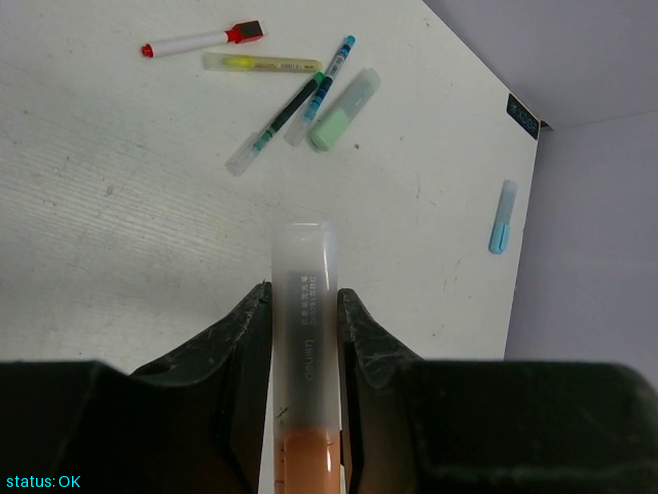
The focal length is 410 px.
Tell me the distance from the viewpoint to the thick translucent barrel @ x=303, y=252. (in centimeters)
In camera coordinates, the thick translucent barrel @ x=303, y=252 has a depth of 14.0 centimetres.
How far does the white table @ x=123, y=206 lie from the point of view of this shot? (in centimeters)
In camera coordinates, the white table @ x=123, y=206 has a depth of 30.2 centimetres.
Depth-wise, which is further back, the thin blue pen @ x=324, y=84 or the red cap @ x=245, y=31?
Comparing how far the thin blue pen @ x=324, y=84 and the red cap @ x=245, y=31 are from the camera, the farther is the thin blue pen.
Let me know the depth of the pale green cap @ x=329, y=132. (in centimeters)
The depth at the pale green cap @ x=329, y=132 is 39.7 centimetres.
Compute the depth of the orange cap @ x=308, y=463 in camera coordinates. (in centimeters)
In this image, the depth of the orange cap @ x=308, y=463 is roughly 13.6 centimetres.
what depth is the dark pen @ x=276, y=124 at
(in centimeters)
The dark pen @ x=276, y=124 is at a depth of 37.2 centimetres.
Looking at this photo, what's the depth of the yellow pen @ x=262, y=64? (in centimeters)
Seen from the camera, the yellow pen @ x=262, y=64 lies at a depth of 35.8 centimetres.
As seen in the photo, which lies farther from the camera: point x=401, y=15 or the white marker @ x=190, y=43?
Of point x=401, y=15 and the white marker @ x=190, y=43, the one with the larger depth is point x=401, y=15.
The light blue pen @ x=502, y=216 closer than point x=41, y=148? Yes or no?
no
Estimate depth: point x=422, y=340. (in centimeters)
From where the picture was taken, point x=422, y=340 is about 51.9 centimetres away.
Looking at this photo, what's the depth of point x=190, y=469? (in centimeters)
Relative to the camera, point x=190, y=469 sits at a depth of 6.3 centimetres.
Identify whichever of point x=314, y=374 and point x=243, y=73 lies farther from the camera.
Out of point x=314, y=374 and point x=243, y=73, the one further from the camera is point x=243, y=73.
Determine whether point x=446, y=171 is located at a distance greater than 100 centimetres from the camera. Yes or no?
no
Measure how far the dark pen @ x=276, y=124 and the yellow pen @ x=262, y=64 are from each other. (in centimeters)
The direct distance between the dark pen @ x=276, y=124 and the yellow pen @ x=262, y=64 works out to 5.2 centimetres.
